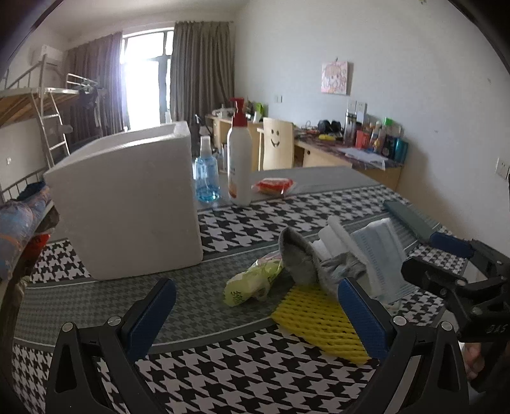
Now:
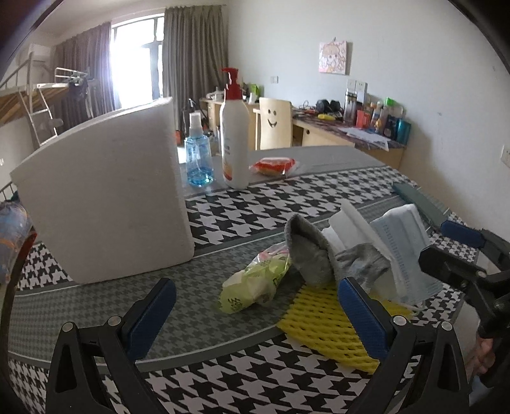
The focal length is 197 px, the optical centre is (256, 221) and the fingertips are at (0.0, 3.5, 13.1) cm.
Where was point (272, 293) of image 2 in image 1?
[266, 289]
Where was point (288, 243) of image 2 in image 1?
[281, 249]
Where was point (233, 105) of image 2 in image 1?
[239, 132]
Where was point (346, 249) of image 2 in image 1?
[332, 257]
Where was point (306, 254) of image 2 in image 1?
[296, 259]
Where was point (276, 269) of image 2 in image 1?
[270, 270]
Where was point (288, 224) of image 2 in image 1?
[281, 235]
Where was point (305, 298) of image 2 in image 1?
[294, 295]
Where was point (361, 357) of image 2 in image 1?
[342, 345]
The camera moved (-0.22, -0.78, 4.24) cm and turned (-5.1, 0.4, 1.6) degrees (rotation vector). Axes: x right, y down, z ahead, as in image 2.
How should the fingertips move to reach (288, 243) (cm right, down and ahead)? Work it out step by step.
Same point in image 1: (281, 249)
Lens distortion: small
With the camera's turn undone = (281, 249) rotated by (5.1, -0.4, -1.6) degrees = (280, 231)
Parallax in y = 231 - 243 = -12 px
Pixels from centre = 231 - 221 = 10 px
Depth = (focal length * move down - pixels from centre * move ahead) / parallax = (197 * (-0.78) - 10 * 4.24) / (-12) = (-153.66 - 42.4) / (-12) = -196.06 / (-12) = 16.3 cm
Right of the camera = (x - centre x) * depth / focal length = (288 - 256) * 16.3 / 197 = 2.6 cm
Down from the camera = (y - centre y) * depth / focal length = (243 - 221) * 16.3 / 197 = 1.8 cm
From the fingertips = (right, down, depth) - fingertips = (2.6, 1.8, 16.3) - (0.0, 3.5, 13.1) = (2.6, -1.7, 3.2) cm
Is that point where the fingertips would close? no
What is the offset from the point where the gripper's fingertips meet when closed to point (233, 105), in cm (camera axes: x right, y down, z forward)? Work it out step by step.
Same point in image 1: (239, 132)
Lens distortion: too large to triangulate
Depth by eye ~ 25.0 cm
Right of the camera ~ -3.4 cm
Down from the camera ~ -17.0 cm
From the fingertips = (right, down, depth) - fingertips = (-3.4, -17.0, 25.0) - (0.0, 3.5, 13.1) = (-3.4, -20.5, 11.9) cm
Is that point where the fingertips would close? no
